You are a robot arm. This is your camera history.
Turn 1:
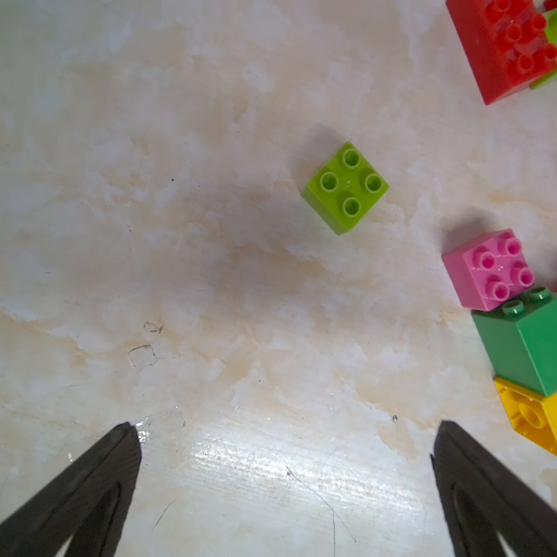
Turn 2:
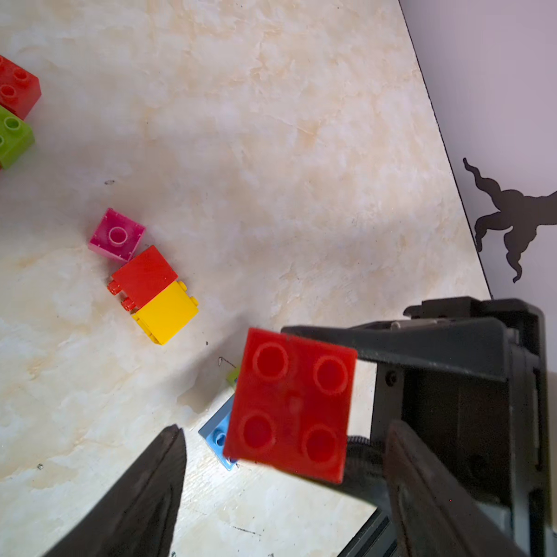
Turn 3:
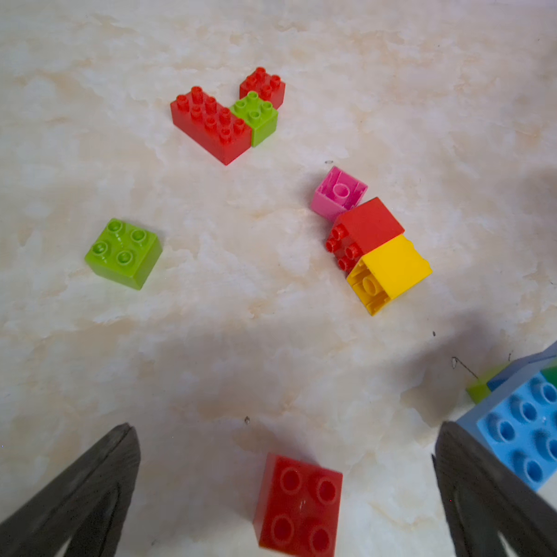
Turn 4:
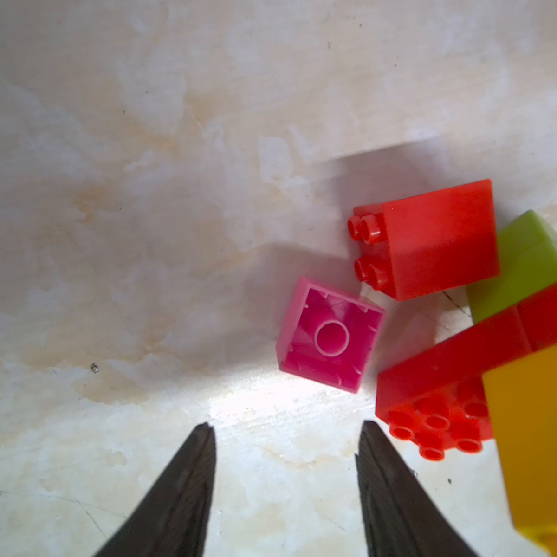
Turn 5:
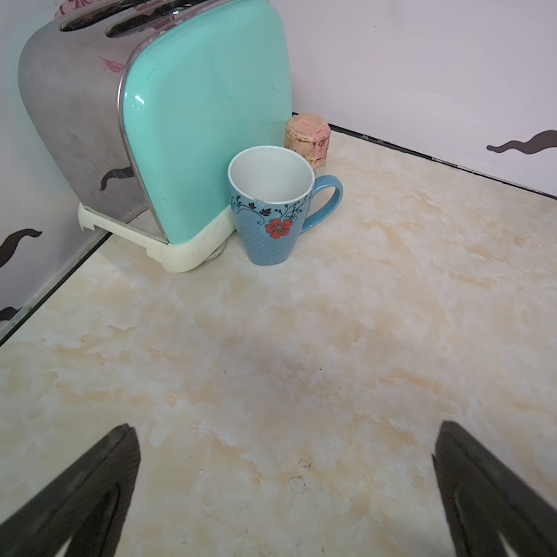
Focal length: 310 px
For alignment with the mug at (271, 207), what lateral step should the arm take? left: 0.3 inches
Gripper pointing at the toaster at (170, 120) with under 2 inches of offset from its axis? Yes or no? no
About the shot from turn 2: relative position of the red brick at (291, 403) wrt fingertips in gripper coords right: 0.1 inches; up: 0.8 inches; back: 0.1 inches
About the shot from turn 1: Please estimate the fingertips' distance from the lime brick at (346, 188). 4.4 inches
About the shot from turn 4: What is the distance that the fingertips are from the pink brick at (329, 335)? 1.5 inches
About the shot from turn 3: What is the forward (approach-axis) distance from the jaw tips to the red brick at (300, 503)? 0.5 inches
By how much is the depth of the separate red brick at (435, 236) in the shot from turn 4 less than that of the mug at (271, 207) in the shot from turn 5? 6.6 inches
